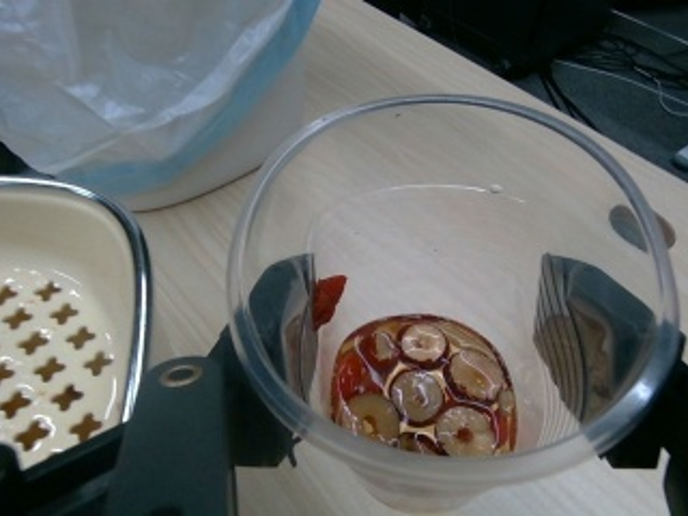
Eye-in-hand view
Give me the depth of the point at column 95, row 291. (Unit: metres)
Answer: ~0.154 m
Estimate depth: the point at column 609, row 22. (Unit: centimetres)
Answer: ~199.7 cm
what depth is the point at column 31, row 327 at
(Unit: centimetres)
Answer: ~14.7 cm
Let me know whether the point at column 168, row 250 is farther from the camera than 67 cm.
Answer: no
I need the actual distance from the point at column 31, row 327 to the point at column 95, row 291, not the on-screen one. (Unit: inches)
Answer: ~0.8 in
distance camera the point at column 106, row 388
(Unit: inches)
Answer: ~5.4 in
